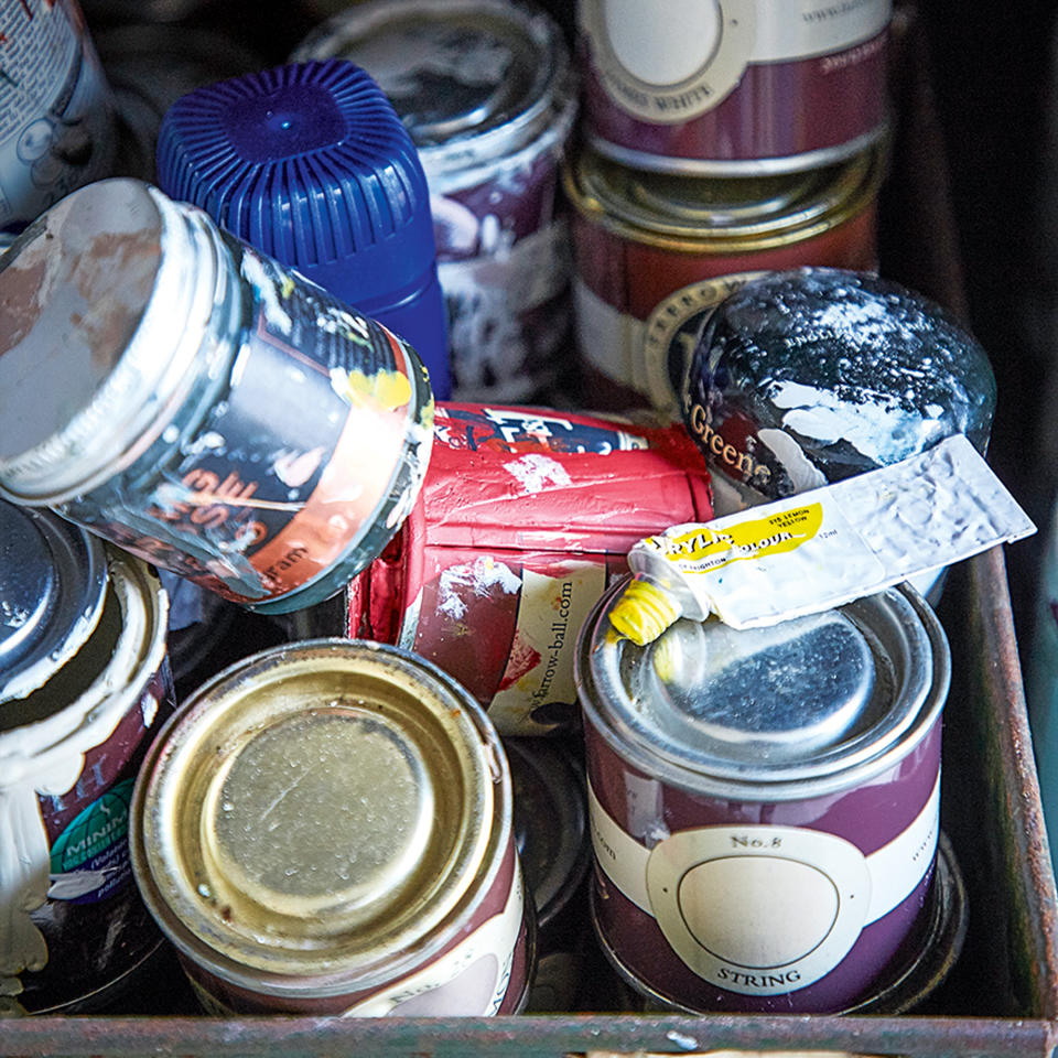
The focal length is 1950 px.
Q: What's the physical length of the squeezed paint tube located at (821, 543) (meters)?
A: ~0.068 meters.
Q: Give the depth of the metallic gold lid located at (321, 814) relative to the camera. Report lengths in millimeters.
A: ~307 millimeters.
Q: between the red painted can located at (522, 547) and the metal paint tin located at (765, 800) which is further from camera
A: The red painted can.
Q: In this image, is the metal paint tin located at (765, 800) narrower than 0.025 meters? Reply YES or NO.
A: NO.
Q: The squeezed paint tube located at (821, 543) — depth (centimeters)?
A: ~32.1 centimeters.
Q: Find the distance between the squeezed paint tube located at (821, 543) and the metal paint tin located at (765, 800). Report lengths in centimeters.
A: ~5.0 centimeters.
